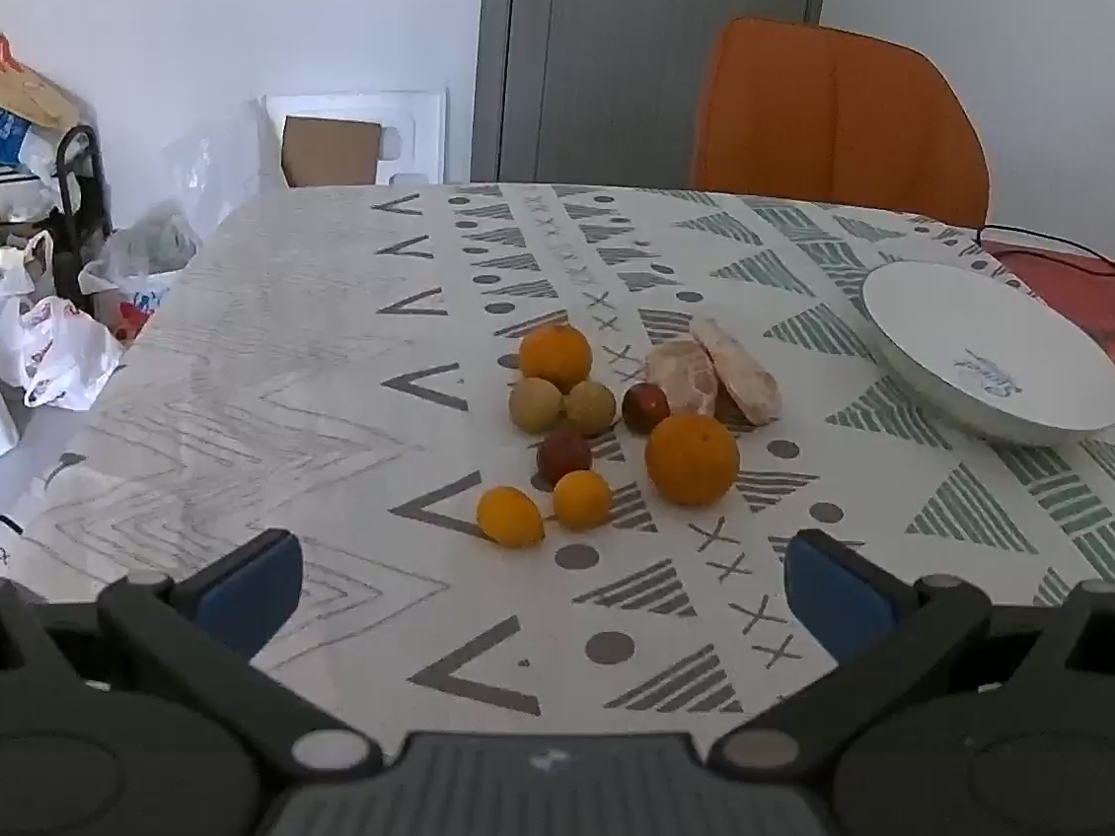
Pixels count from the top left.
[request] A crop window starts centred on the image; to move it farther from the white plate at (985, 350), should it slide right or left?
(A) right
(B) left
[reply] B
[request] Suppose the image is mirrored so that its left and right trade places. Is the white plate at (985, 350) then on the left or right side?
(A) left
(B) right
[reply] A
